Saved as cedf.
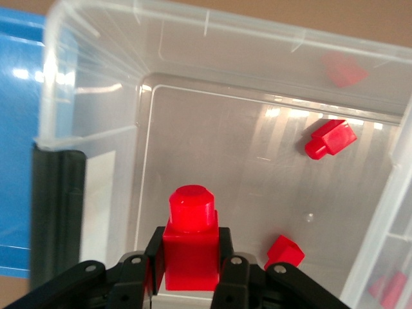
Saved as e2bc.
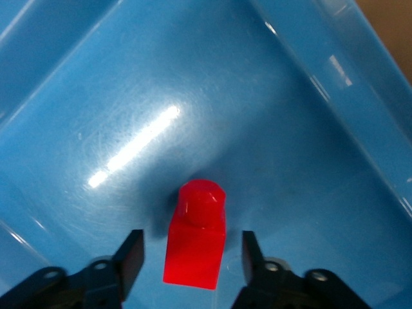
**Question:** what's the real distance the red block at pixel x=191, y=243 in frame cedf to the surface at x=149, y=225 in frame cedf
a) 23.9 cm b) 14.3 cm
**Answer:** a)

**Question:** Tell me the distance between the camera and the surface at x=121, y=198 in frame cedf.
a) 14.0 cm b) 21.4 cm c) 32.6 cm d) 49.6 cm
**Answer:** c)

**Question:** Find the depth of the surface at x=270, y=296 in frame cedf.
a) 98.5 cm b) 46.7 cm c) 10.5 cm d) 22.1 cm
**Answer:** c)

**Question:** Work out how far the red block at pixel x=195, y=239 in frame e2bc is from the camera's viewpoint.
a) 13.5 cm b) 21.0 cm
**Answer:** a)

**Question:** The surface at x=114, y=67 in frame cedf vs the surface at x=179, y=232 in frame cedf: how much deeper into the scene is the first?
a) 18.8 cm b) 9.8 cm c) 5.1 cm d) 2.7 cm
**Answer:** b)

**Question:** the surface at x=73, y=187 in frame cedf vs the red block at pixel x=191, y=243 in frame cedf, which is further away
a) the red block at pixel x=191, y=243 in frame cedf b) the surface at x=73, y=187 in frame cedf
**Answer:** b)

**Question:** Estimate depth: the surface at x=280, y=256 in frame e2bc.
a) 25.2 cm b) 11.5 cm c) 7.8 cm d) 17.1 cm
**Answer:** d)

